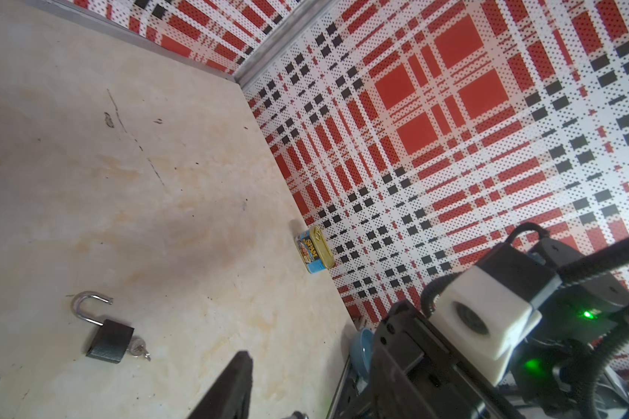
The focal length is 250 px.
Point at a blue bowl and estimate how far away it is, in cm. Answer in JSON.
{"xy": [361, 345], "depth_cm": 58.6}
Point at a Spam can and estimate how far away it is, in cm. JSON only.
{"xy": [311, 244], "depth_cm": 58.1}
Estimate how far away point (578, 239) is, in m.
0.520
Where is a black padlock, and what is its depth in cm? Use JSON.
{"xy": [110, 342], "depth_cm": 24.3}
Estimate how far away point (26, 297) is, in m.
0.219
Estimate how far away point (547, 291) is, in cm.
11.9
